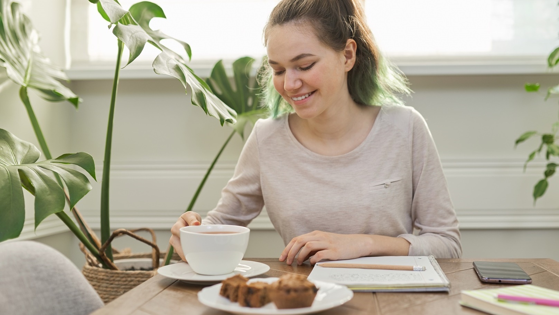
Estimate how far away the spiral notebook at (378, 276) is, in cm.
73.3
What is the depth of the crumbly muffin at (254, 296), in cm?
57.3
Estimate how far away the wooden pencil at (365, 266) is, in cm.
80.8
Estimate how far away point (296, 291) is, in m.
0.56
